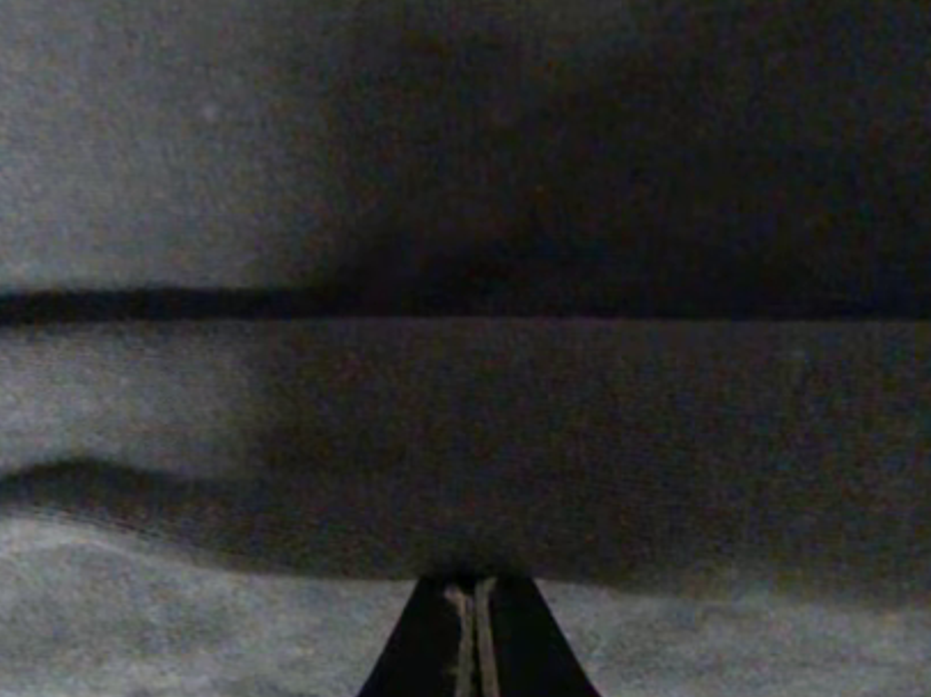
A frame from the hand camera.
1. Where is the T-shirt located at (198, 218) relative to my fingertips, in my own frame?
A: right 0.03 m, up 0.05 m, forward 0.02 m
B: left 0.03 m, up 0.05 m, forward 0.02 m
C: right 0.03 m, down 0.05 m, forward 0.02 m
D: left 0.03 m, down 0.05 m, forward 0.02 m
B: left 0.03 m, up 0.05 m, forward 0.02 m
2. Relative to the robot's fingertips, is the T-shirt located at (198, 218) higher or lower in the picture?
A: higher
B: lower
A: higher
